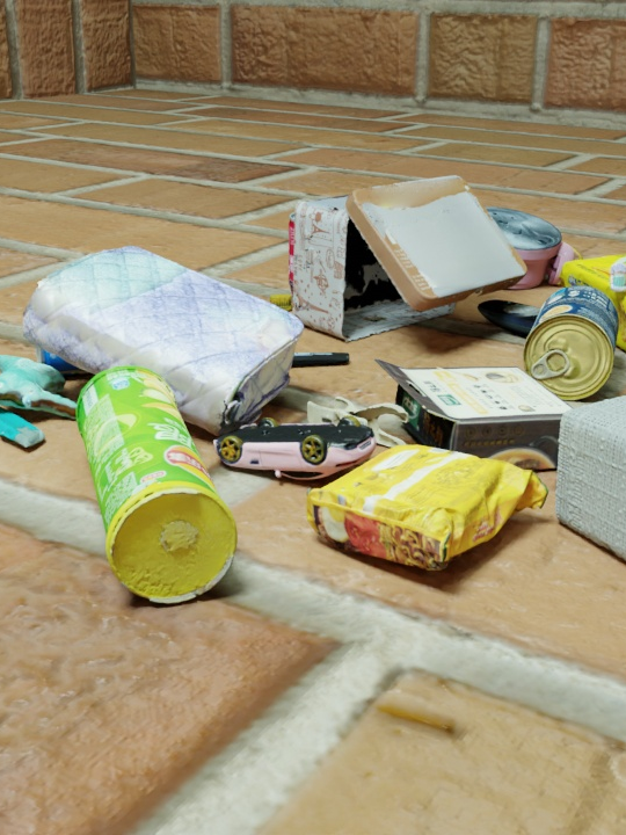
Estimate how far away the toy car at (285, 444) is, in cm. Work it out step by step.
Endpoints: (215, 448), (376, 446)
Physical size ≈ 11.4 cm
Size in pixels = sqrt((376 - 215)^2 + (448 - 446)^2) = 161 px
Focal length ≈ 1060 px
Distance from the camera = focal length * physical size / size in pixels = 1060 * 11.4 / 161 = 75.1 cm
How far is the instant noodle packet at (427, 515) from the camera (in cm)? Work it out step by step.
Endpoints: (308, 515), (547, 491)
Physical size ≈ 15.1 cm
Size in pixels = sqrt((547 - 308)^2 + (515 - 491)^2) = 240 px
Distance from the camera = focal length * physical size / size in pixels = 1060 * 15.1 / 240 = 66.7 cm
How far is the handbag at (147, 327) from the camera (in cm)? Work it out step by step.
Endpoints: (46, 276), (285, 386)
Physical size ≈ 21.0 cm
Size in pixels = sqrt((285 - 46)^2 + (386 - 276)^2) = 263 px
Distance from the camera = focal length * physical size / size in pixels = 1060 * 21.0 / 263 = 84.6 cm
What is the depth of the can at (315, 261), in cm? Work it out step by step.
Endpoints: (318, 203), (314, 308)
Physical size ≈ 11.3 cm
Size in pixels = sqrt((318 - 314)^2 + (308 - 203)^2) = 105 px
Distance from the camera = focal length * physical size / size in pixels = 1060 * 11.3 / 105 = 114.1 cm
